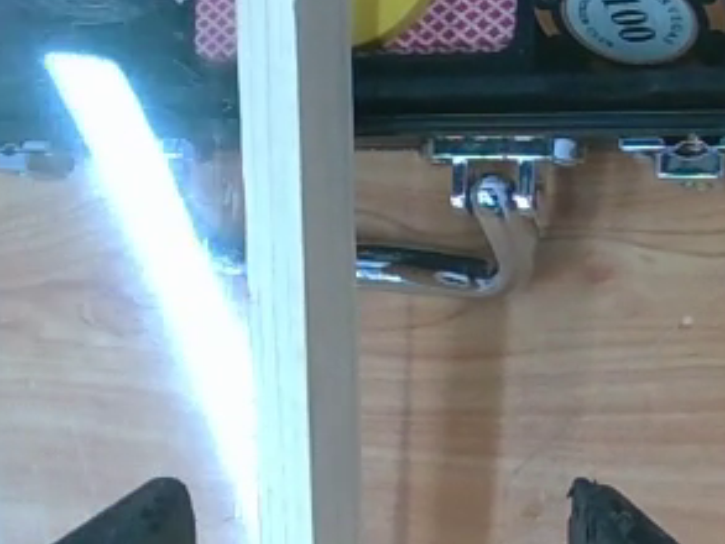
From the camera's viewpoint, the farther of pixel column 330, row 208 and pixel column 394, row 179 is pixel column 394, row 179.
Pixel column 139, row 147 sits 27.6 cm from the camera.
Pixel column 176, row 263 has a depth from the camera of 30.7 cm.
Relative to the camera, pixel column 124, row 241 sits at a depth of 31.8 cm.
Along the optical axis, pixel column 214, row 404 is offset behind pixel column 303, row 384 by 8.3 cm.
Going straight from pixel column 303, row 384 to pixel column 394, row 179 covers 7.5 cm.
